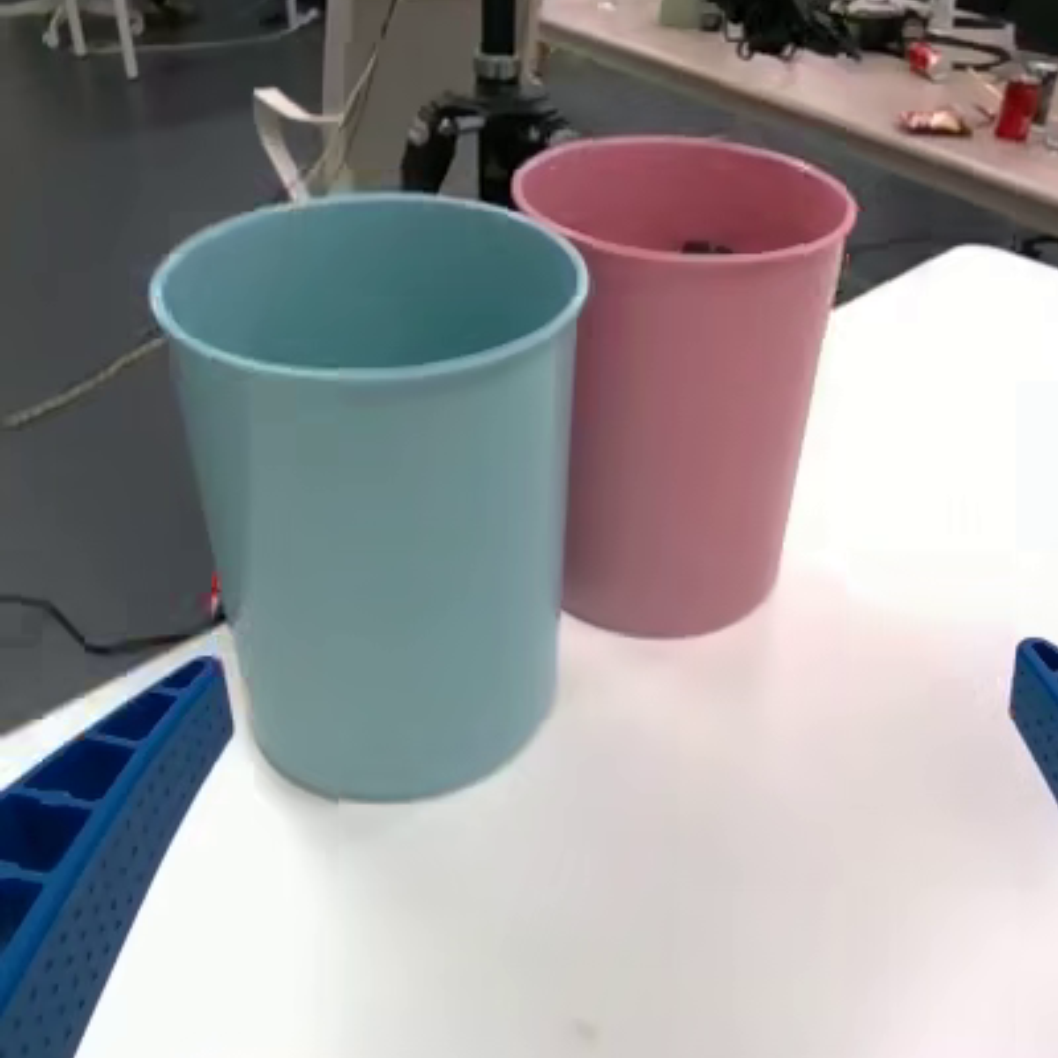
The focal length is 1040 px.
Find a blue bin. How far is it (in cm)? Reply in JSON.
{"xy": [382, 443], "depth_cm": 34.7}
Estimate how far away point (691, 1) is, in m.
2.288
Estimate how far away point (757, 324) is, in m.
0.454
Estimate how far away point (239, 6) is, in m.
5.567
